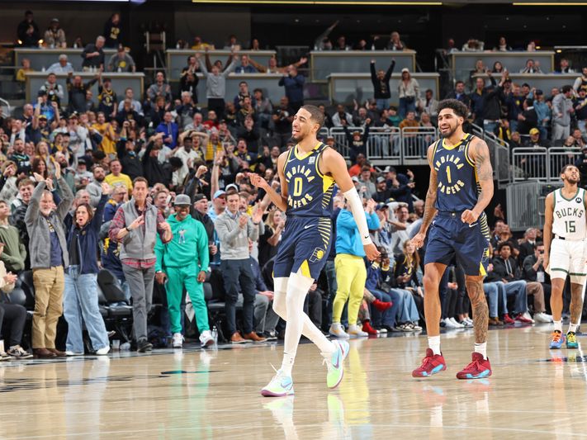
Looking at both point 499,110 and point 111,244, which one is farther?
point 499,110

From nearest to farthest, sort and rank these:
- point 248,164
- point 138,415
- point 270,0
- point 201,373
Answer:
1. point 138,415
2. point 201,373
3. point 248,164
4. point 270,0

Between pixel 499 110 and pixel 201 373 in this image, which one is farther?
pixel 499 110

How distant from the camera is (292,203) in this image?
816 centimetres

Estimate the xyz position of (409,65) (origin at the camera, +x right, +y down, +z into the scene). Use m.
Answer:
(3.39, -4.53, 29.77)

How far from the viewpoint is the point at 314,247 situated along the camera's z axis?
26.1ft

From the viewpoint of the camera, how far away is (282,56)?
97.3ft

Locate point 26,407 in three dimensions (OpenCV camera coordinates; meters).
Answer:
(-1.92, 1.35, 7.31)

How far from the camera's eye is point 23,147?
17.0 meters

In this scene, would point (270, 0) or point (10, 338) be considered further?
point (270, 0)

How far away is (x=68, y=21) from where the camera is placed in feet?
108

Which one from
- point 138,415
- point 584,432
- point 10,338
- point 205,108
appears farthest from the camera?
point 205,108

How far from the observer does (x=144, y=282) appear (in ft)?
45.4

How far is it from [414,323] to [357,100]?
12238 millimetres

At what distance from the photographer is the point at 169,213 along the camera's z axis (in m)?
15.8

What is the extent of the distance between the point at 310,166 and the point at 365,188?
993 cm

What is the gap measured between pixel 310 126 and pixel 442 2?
82.6 feet

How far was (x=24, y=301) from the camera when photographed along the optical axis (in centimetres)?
1332

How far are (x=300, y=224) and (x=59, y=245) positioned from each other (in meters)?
6.09

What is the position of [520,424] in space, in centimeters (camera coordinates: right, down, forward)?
(128, 115, 570)

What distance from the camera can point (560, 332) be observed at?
11723mm

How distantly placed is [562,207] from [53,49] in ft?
58.8

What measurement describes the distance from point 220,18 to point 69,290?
21.7 metres
